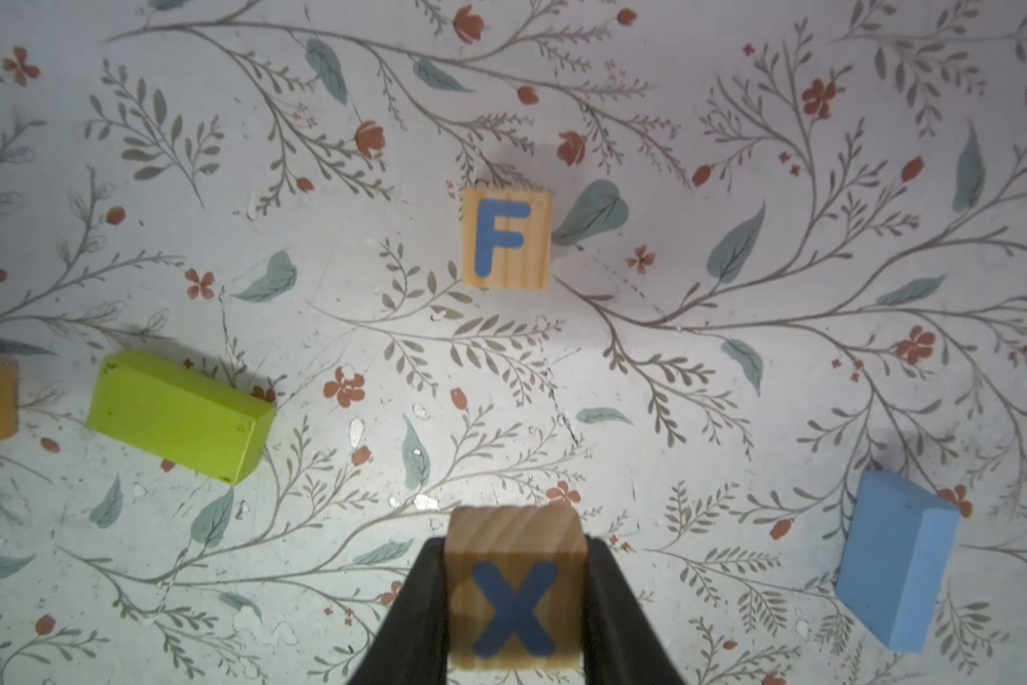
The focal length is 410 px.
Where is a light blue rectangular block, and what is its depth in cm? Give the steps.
Pixel: (898, 546)
Edge pixels: (873, 634), (914, 484)
Apparent size = √((914 − 873)² + (634 − 484)²) = 156 px
Real size ≈ 6.2 cm
Depth = focal length × real size ÷ apparent size = 410 × 6.2 ÷ 156 = 16.3 cm
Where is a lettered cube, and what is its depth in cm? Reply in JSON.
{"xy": [515, 551], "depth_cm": 8.4}
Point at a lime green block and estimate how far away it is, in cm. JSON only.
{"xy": [167, 410], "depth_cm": 15.6}
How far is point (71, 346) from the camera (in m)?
0.167
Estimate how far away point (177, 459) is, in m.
0.160
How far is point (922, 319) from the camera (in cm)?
17.2
